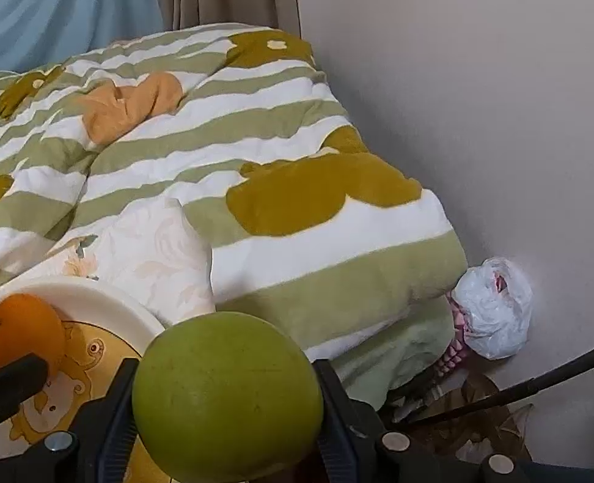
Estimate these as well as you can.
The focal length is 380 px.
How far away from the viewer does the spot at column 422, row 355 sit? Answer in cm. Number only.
52.6
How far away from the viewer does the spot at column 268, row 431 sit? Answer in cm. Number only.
7.8
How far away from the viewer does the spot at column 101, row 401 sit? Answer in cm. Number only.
8.1
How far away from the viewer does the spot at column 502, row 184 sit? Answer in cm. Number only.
54.8
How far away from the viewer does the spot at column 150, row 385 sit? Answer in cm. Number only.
8.3
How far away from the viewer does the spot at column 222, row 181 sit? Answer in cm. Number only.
48.0
